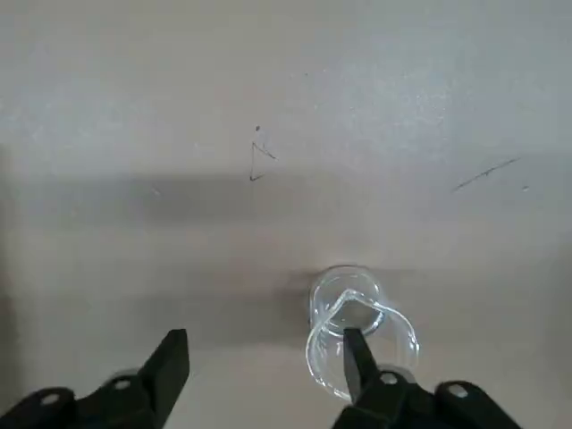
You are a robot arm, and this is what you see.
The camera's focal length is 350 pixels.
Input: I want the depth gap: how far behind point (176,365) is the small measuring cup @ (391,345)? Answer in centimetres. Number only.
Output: 8.7
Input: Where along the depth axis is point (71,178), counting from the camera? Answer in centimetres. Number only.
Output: 20.7
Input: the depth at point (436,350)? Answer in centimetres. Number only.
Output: 21.6
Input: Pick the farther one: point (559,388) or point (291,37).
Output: point (559,388)
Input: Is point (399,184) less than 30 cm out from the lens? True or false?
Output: True
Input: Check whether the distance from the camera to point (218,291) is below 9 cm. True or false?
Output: False
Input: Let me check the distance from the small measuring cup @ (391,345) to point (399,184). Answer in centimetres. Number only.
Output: 10.1
